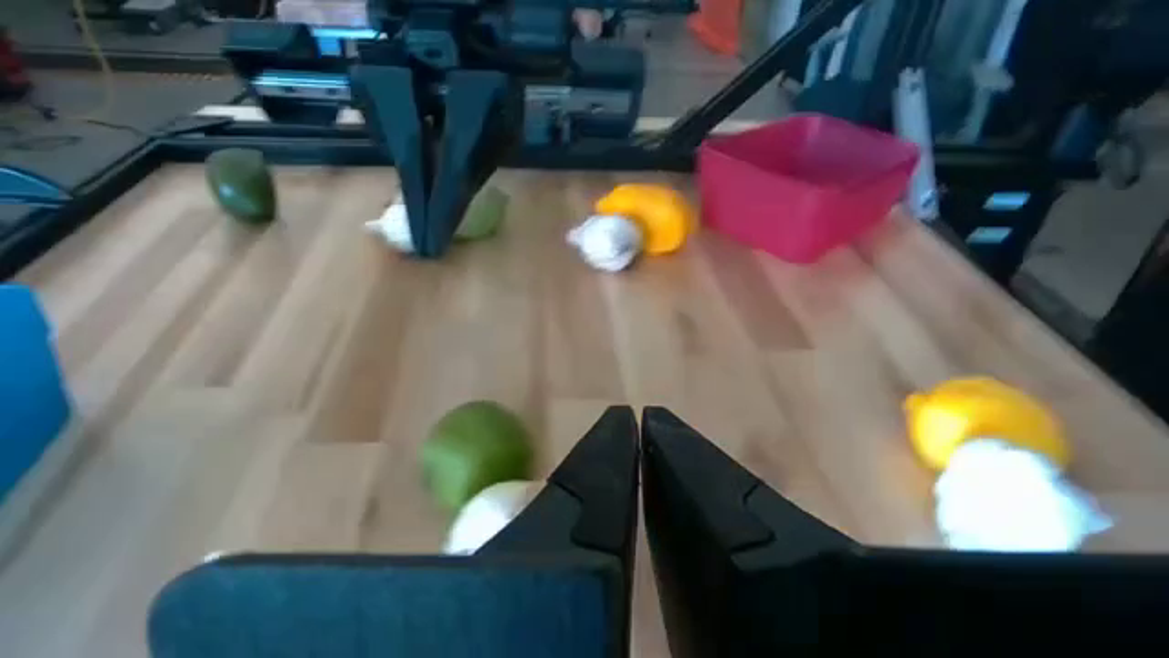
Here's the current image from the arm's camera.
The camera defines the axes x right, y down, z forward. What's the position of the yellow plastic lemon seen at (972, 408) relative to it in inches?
7.4, 1.4, 11.3
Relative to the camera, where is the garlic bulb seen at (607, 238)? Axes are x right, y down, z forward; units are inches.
0.5, -2.7, 16.8
